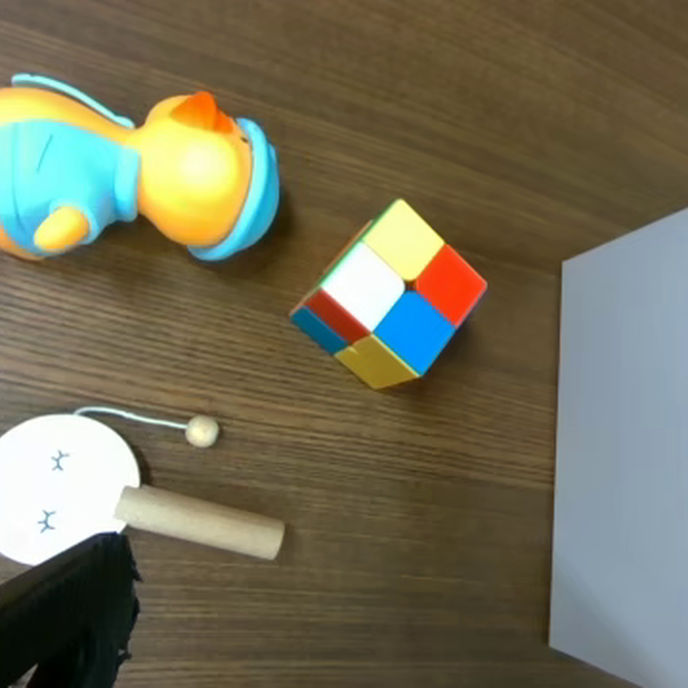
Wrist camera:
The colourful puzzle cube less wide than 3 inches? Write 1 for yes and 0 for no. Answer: 1
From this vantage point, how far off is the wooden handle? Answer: around 8.5 inches
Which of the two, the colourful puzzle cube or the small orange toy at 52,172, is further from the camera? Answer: the colourful puzzle cube
